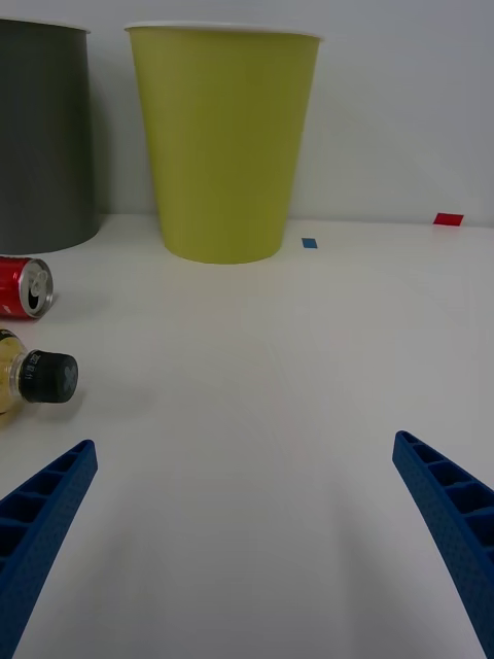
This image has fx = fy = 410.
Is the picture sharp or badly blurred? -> Fairly sharp
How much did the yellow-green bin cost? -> Can't tell from the photo
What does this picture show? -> A gripper's two blue fingers reach over a white surface with a yellow-green bin, a dark grey bin, a red can and a bottle with a black cap.
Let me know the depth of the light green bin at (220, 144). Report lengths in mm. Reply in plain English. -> In this image, the depth of the light green bin at (220, 144) is roughly 400 mm.
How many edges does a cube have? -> 12 edges
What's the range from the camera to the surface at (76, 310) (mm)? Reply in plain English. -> The surface at (76, 310) appears at a camera distance of 377 mm.
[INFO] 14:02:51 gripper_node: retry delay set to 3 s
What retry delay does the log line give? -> 3 s
